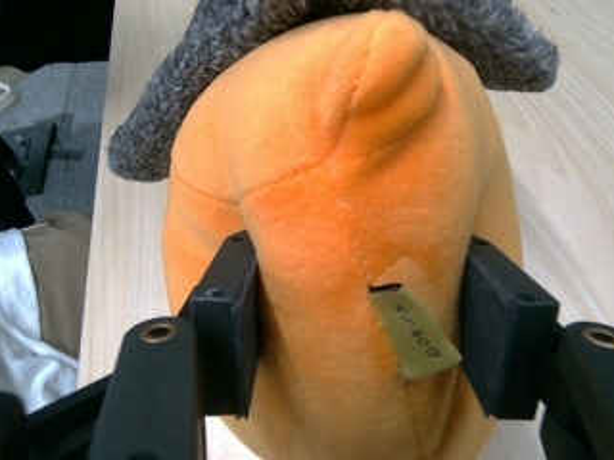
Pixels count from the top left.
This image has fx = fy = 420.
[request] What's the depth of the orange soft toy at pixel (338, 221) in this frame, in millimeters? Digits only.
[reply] 79
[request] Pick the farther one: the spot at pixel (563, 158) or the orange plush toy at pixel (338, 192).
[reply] spot at pixel (563, 158)
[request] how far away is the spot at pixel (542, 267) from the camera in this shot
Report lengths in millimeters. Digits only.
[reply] 194
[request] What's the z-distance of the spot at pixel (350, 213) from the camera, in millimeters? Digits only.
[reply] 79
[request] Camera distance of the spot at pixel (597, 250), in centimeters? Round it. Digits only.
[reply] 20
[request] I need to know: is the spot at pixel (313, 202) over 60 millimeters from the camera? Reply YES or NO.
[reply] YES.
